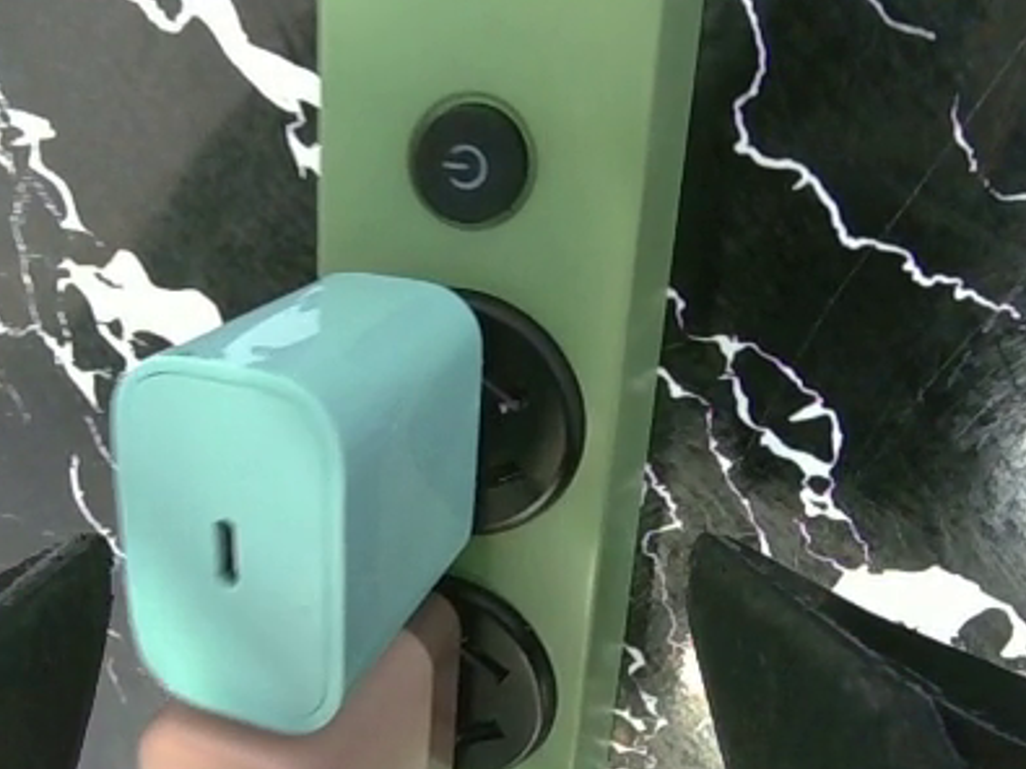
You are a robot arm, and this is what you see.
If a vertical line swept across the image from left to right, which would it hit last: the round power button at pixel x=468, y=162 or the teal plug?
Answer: The round power button.
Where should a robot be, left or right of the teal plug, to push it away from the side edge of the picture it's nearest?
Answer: Left.
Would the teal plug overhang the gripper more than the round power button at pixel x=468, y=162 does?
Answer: Yes.
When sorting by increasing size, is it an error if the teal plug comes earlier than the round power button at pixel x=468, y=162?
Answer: Yes.
